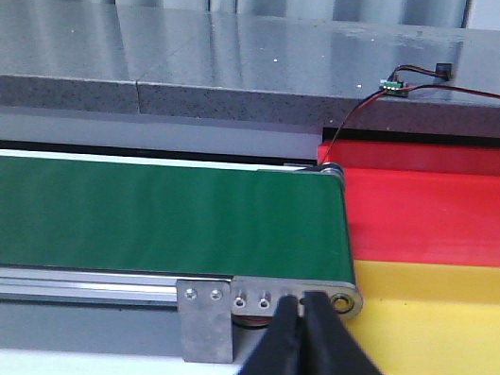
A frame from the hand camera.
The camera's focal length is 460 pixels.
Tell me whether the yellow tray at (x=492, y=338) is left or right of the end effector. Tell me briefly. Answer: From what I can see, right.
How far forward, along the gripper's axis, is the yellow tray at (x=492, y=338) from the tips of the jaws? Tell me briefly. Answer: Roughly 19.1 cm.
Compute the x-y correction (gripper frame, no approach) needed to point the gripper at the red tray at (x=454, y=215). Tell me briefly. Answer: Shift 16.0 cm to the right and 11.6 cm down.
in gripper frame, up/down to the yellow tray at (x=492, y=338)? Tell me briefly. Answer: 14.3 cm down in the wrist view.
